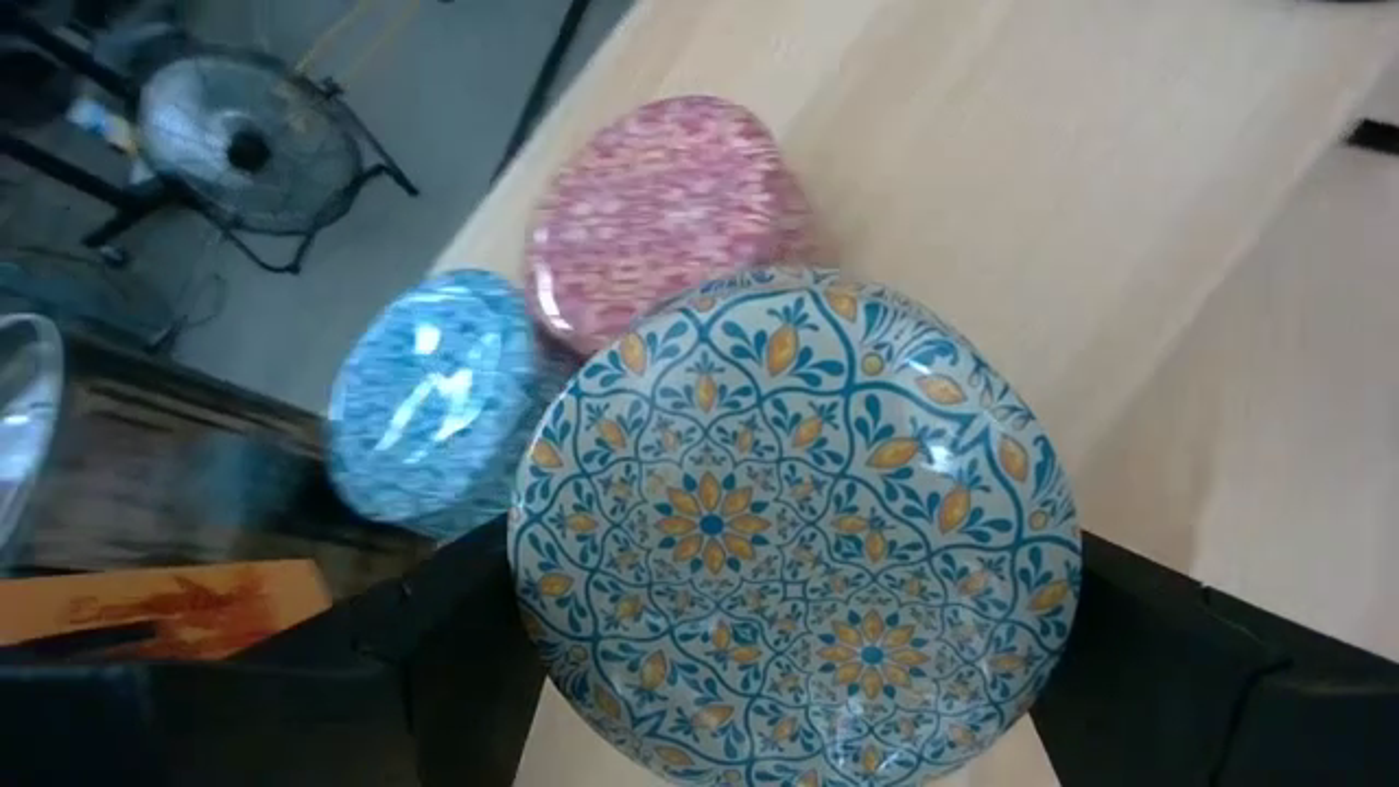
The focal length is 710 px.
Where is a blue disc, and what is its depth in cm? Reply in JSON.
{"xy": [440, 405], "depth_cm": 14.8}
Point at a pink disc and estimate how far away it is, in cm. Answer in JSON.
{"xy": [659, 208], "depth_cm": 14.0}
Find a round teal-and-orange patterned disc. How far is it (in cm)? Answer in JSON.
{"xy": [798, 525], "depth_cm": 7.6}
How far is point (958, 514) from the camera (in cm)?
7.3
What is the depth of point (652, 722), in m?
0.083
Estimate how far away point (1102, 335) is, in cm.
13.4
